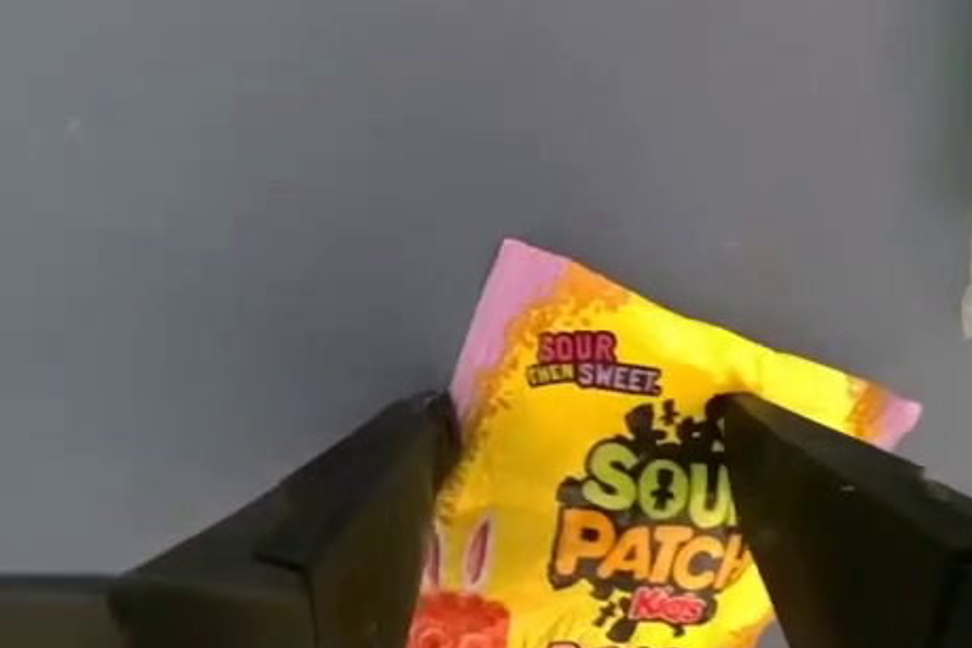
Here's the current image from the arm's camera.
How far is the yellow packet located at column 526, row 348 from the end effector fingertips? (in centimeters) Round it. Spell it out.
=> two centimetres
